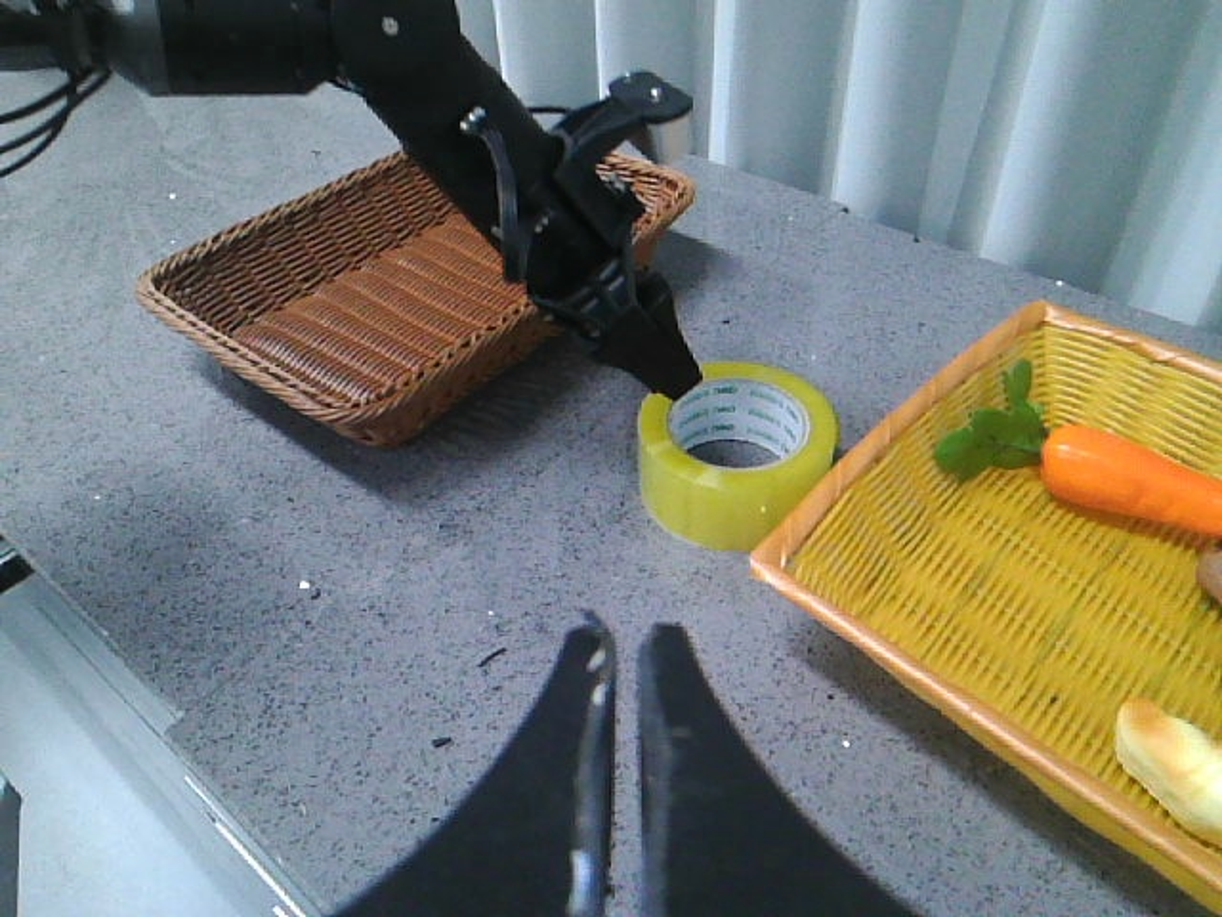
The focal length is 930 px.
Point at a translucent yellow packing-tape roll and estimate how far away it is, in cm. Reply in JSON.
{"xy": [718, 507], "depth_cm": 49.8}
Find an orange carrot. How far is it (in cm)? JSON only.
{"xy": [1096, 469], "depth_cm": 49.1}
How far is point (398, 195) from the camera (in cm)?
74.3
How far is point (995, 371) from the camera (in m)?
0.536
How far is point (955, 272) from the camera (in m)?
0.709
